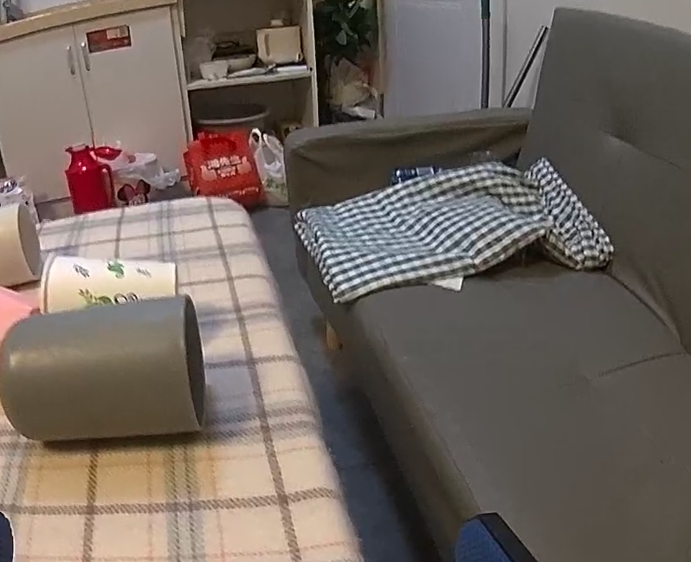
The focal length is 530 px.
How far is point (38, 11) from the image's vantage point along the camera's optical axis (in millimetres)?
1707

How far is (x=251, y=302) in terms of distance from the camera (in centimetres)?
37.7

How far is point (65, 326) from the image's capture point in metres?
0.23

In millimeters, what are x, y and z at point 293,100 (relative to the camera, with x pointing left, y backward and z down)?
(185, -2058, -725)

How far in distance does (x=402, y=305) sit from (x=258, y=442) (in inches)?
19.99

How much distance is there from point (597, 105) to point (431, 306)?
536mm

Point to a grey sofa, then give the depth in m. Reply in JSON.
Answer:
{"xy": [671, 332], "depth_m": 0.735}

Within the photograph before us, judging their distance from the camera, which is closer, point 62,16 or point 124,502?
point 124,502

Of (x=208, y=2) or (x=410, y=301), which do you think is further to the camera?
(x=208, y=2)

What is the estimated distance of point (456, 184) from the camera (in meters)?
0.97

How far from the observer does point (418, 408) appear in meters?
0.60

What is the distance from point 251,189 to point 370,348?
3.959 feet

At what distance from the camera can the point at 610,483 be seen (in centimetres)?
49.0

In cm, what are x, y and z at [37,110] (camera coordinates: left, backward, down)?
(102.9, -157.6, -63.8)

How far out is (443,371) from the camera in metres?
0.63

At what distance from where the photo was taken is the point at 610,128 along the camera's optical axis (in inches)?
33.91

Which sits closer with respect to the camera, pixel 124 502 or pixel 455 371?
pixel 124 502

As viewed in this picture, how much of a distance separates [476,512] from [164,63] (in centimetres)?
171.4
